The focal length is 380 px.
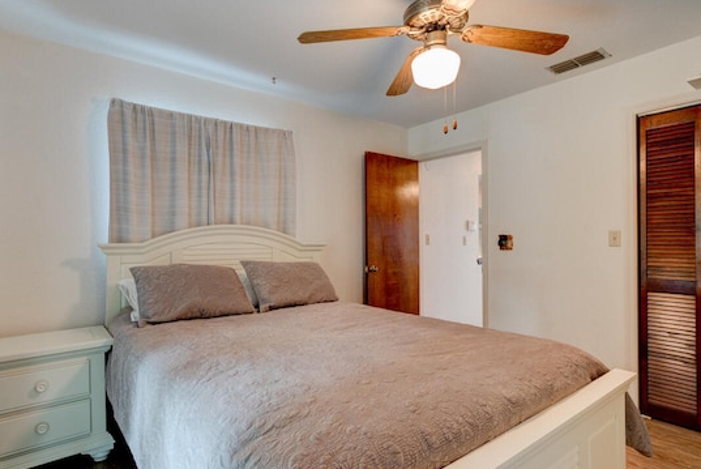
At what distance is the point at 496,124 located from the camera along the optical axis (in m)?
3.40

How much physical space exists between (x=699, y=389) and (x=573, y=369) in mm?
1614

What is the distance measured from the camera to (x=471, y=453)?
1.04 meters

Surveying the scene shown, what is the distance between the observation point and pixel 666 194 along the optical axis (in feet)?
8.42

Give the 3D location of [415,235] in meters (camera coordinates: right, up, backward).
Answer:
(0.68, -0.01, -4.10)

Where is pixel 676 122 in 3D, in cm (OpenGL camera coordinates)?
(205, 71, -252)

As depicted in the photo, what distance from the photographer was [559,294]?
3.01 metres

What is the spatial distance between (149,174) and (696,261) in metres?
3.48

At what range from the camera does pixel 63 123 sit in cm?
219

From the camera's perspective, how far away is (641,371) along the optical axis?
2664mm

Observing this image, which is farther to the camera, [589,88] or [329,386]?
[589,88]

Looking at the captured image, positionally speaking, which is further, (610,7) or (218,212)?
(218,212)

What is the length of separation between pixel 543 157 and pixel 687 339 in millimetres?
1507

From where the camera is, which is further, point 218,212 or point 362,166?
point 362,166

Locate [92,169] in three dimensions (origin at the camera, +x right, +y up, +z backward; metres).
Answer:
(-1.66, 0.42, -2.30)

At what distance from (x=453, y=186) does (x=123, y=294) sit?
382 centimetres

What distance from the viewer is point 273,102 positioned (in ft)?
10.4

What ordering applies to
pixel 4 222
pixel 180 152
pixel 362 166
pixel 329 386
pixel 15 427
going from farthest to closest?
pixel 362 166 > pixel 180 152 > pixel 4 222 > pixel 15 427 > pixel 329 386

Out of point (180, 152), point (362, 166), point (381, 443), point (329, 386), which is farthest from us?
point (362, 166)

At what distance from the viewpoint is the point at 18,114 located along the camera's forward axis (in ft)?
6.74

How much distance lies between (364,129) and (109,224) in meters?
2.48

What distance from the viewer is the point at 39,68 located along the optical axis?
212 centimetres

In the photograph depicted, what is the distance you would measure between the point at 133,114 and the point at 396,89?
1.70m
